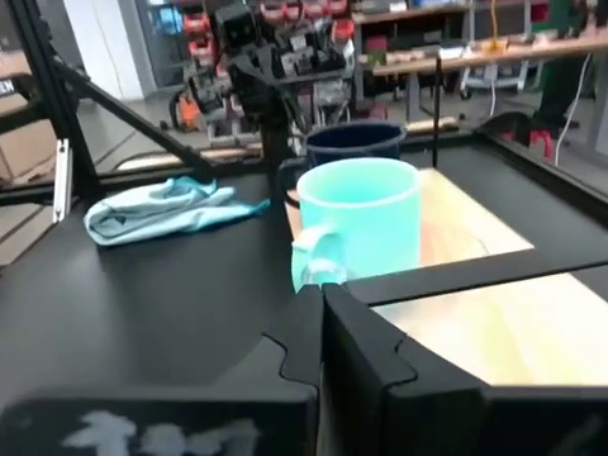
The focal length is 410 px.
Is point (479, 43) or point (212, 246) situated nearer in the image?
point (212, 246)

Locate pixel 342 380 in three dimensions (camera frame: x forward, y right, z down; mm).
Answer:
(81, 7, 30)

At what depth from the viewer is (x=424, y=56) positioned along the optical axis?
2603 mm

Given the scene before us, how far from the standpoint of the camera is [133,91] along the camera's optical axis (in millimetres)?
4913

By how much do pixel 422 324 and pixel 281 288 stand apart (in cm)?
17.0

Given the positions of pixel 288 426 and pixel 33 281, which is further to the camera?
pixel 33 281

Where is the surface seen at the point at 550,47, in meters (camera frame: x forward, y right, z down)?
(2.397, 1.386, -1.019)

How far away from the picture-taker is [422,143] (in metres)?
0.763

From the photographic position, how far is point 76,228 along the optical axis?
60.0 centimetres

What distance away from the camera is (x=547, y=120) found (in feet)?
11.018

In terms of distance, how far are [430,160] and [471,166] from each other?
71 mm

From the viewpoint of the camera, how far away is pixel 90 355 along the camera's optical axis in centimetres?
35.5

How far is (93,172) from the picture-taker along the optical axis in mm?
742

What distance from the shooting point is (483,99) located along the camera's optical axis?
11.900 feet

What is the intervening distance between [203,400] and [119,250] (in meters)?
0.549

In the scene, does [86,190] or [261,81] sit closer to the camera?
[261,81]

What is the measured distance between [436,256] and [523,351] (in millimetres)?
114

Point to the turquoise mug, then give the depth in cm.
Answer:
(359, 215), 26.0 cm
